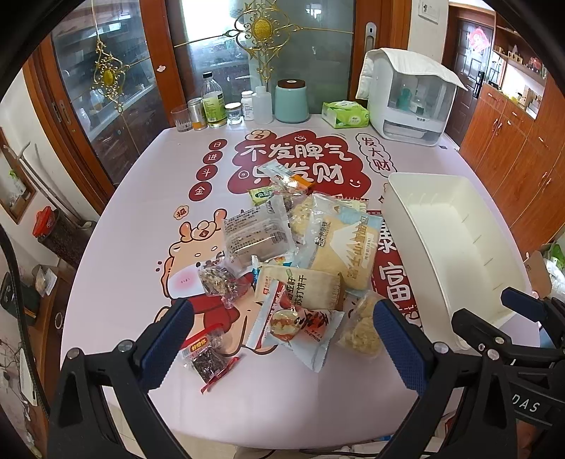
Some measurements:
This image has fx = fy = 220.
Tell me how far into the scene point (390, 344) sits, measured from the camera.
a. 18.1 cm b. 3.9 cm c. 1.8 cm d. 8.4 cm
d.
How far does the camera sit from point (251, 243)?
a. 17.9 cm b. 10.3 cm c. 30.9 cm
c.
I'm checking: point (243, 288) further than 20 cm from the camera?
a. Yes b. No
a.
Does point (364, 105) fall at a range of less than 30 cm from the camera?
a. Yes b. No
b.
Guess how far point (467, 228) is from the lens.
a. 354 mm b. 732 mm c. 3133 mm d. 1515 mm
a.
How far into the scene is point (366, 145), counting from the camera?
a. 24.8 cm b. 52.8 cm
b.
